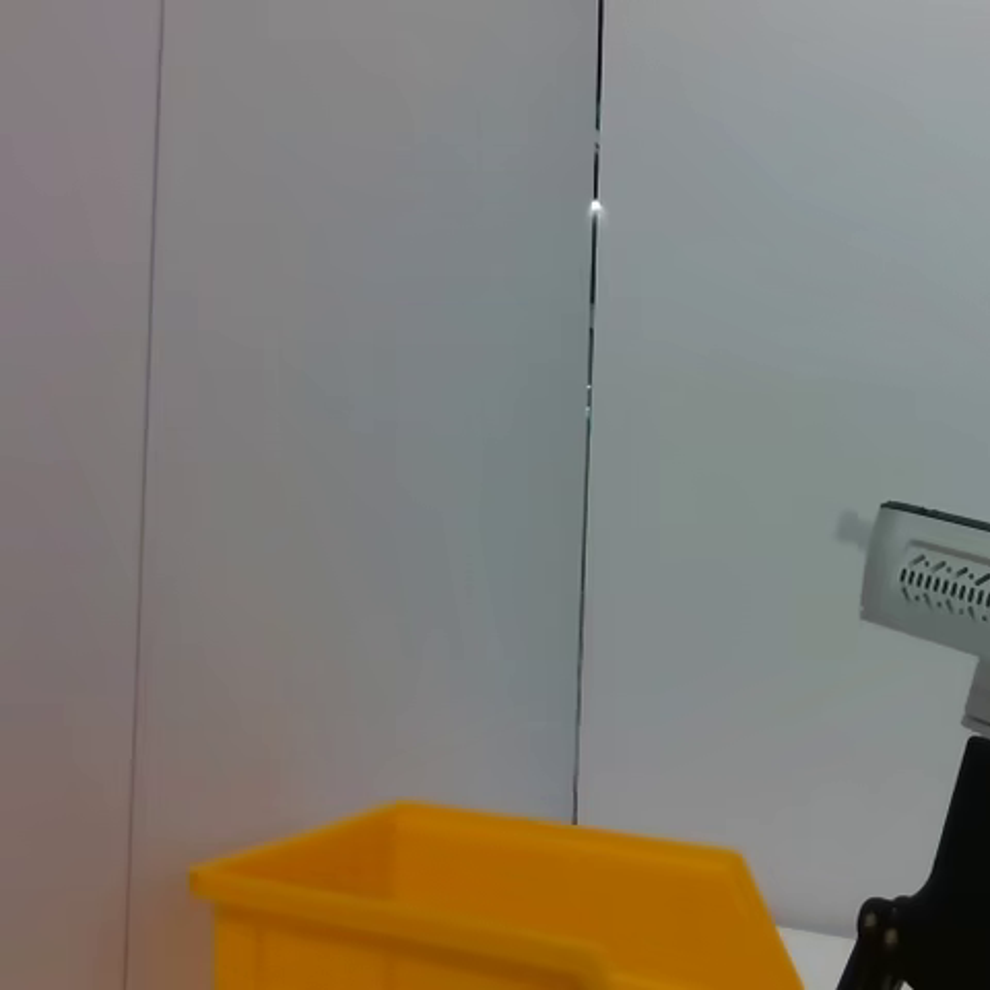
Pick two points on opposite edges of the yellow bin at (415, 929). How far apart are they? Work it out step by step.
Actual span: about 22.8 cm
Edge pixels: (201, 897), (760, 897)
Span in pixels = 760 - 201 = 559 px
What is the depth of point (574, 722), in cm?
88.8
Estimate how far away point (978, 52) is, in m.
0.81
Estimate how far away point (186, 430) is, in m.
0.55
